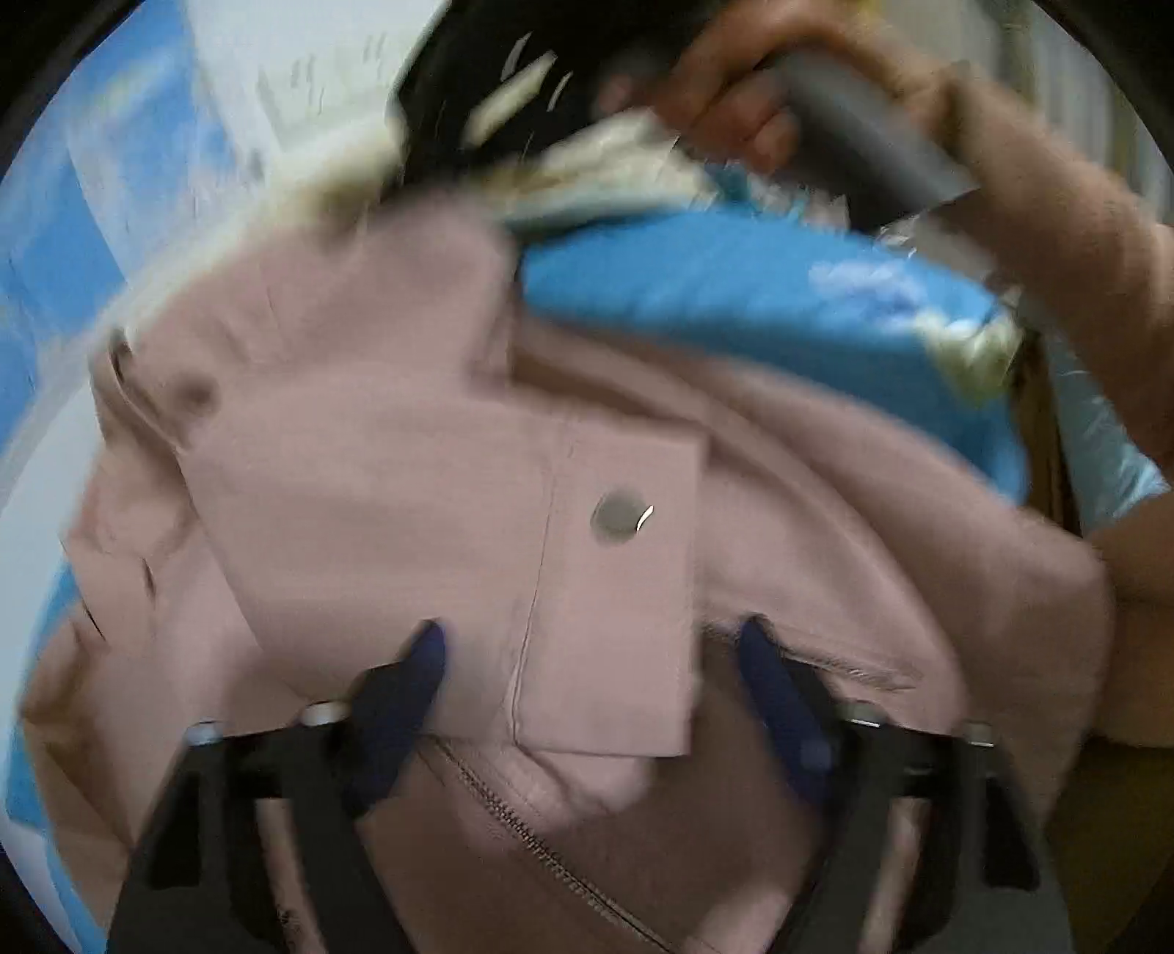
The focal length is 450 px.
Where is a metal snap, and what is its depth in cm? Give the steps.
Location: (618, 518)
Endpoints: (604, 539), (633, 495)
Size in the image = √((633 − 604)² + (539 − 495)²) = 53 px
Actual size ≈ 2.0 cm
Depth = focal length × actual size / size in the image = 450 × 2.0 / 53 = 17.0 cm
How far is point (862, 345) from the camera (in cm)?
22.8
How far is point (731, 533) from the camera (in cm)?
16.3
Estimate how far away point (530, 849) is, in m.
0.109
